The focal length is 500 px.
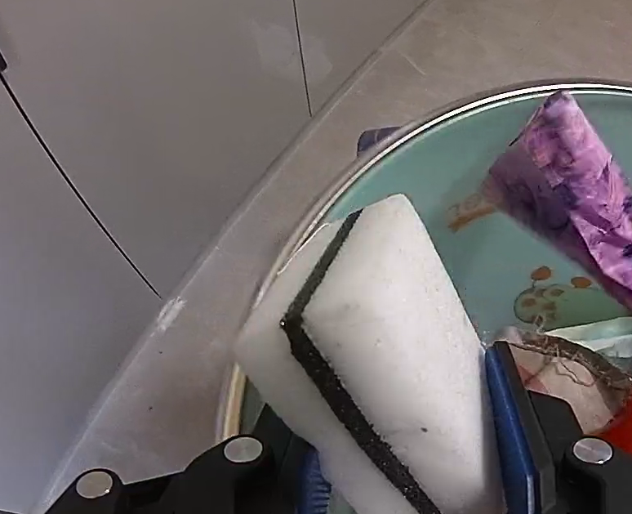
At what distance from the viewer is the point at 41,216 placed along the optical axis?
1.501 ft

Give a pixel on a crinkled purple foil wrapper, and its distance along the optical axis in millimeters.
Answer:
(603, 219), 122 millimeters

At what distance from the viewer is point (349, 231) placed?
0.10 metres

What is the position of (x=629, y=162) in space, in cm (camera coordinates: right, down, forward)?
(11.6, -3.5, 16.0)

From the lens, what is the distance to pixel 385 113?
95.3cm

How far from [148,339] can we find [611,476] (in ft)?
2.42

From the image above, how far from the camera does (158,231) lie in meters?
0.65

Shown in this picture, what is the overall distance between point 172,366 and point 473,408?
69.5cm

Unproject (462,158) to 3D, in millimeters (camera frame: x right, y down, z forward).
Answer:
(46, -31, 153)

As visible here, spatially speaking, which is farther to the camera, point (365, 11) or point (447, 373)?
point (365, 11)

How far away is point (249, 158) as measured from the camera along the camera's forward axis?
0.76 meters

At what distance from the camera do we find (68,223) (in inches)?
19.50

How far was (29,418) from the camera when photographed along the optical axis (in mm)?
541

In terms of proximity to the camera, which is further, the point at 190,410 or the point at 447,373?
the point at 190,410

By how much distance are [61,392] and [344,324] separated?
0.64 m

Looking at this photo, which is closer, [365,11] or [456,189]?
[456,189]

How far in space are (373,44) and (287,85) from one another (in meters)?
0.29

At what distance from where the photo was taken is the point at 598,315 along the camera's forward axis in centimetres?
24.0
